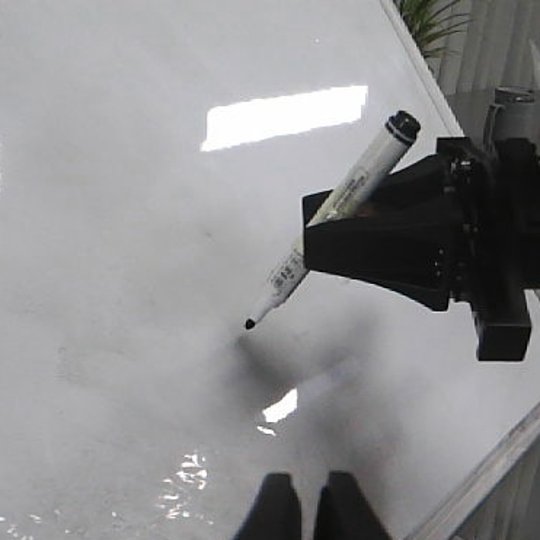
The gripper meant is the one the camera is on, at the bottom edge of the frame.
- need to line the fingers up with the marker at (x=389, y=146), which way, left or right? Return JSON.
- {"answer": "right"}
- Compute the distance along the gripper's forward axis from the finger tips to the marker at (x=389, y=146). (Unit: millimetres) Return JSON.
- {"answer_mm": 220}
